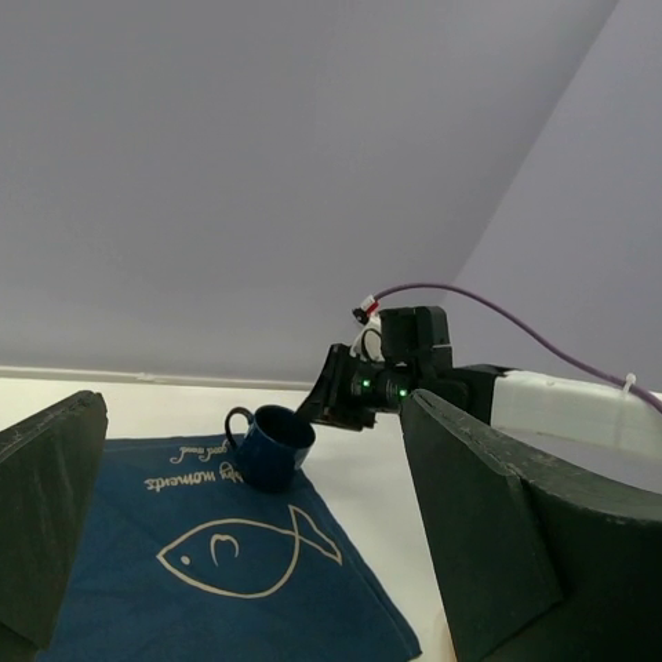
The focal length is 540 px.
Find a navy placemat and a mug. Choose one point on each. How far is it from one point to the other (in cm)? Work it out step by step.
Navy placemat: pixel (197, 566), depth ≈ 57.6 cm
Mug: pixel (272, 451), depth ≈ 69.3 cm
Gap across the image ≈ 12.7 cm
Depth gap = 69.3 − 57.6 = 11.7 cm
Straight-line distance = √(gap across the image² + depth gap²) = √(12.7² + 11.7²) = 17.3 cm
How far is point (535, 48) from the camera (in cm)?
80.9
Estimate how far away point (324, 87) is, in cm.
70.5
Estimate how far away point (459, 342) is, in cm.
103.5
